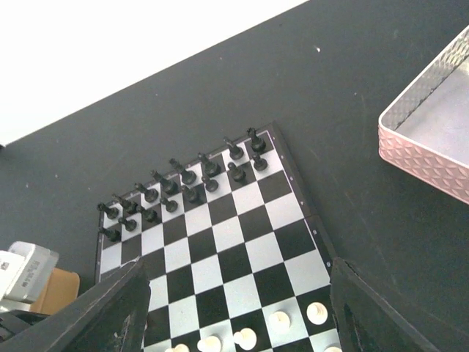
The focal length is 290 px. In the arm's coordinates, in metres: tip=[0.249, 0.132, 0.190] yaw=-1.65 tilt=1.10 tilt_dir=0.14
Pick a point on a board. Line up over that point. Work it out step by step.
Board: pixel (242, 254)
Going straight down, the gripper lands at: (325, 332)
Offset right in the image ≈ -0.069 m
Offset up in the image ≈ 0.071 m
Image right, in the arm's axes = (cos(yaw), sin(yaw)) = (cos(-1.65), sin(-1.65)) = (-0.079, -0.997)
Image up, in the arm's axes = (-sin(yaw), cos(yaw)) = (0.997, -0.079)
Move = offset right * image right + offset up * image up = -0.069 * (-0.079, -0.997) + 0.071 * (0.997, -0.079) = (0.076, 0.063) m
New position = tip + move = (0.249, 0.132) + (0.076, 0.063) = (0.325, 0.195) m
Distance to move = sqrt(0.076^2 + 0.063^2) = 0.099 m
Lined up before the move (within 0.02 m)? 0.099 >= 0.02, so no
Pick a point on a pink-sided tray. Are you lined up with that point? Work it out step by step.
Pink-sided tray: pixel (423, 125)
Going straight down, the gripper lands at: (325, 332)
Offset right in the image ≈ 0.127 m
Offset up in the image ≈ 0.183 m
Image right, in the arm's axes = (cos(yaw), sin(yaw)) = (cos(-1.65), sin(-1.65)) = (-0.079, -0.997)
Image up, in the arm's axes = (-sin(yaw), cos(yaw)) = (0.997, -0.079)
Move = offset right * image right + offset up * image up = 0.127 * (-0.079, -0.997) + 0.183 * (0.997, -0.079) = (0.172, -0.141) m
New position = tip + move = (0.249, 0.132) + (0.172, -0.141) = (0.421, -0.009) m
Distance to move = sqrt(0.172^2 + (-0.141)^2) = 0.222 m
Lined up (within 0.02 m)? 0.222 >= 0.02, so no
